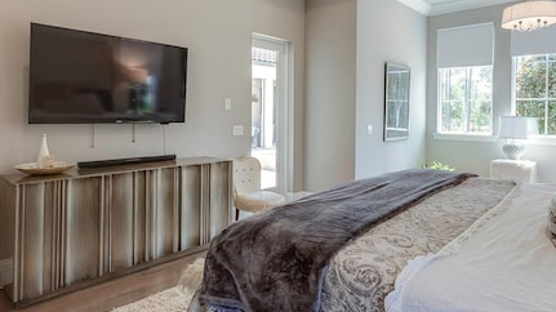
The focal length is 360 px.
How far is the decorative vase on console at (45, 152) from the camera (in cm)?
263.1
